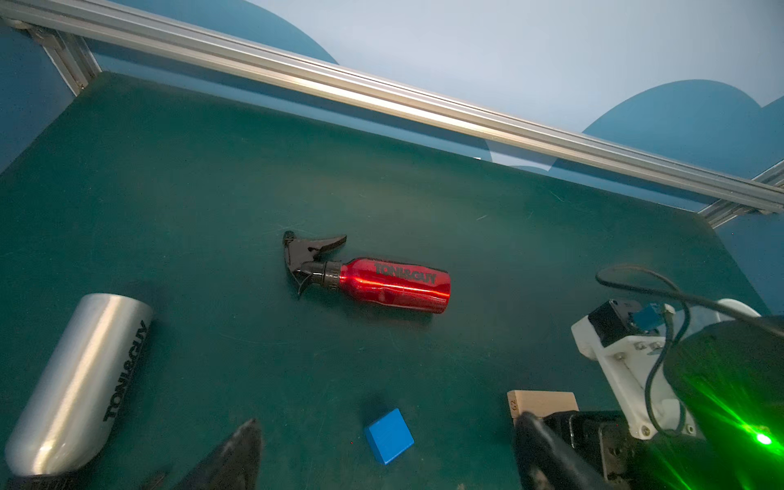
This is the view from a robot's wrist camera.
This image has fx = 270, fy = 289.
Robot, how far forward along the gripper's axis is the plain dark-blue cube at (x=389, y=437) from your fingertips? roughly 83 mm
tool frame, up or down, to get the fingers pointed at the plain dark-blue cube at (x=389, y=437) down
